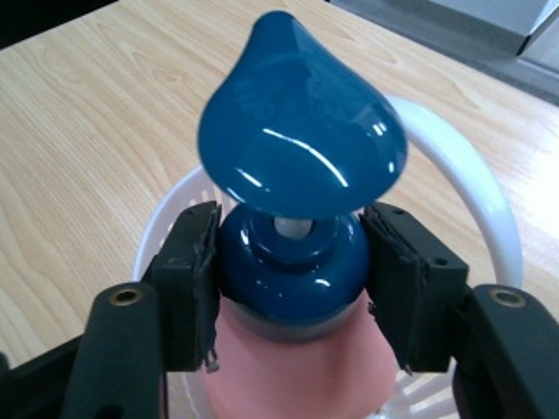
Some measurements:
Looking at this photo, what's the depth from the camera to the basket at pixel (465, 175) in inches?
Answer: 3.5 inches
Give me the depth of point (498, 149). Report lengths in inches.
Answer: 11.5 inches
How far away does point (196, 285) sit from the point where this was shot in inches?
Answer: 2.8 inches
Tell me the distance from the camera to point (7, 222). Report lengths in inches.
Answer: 9.7 inches
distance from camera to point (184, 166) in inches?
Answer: 10.9 inches
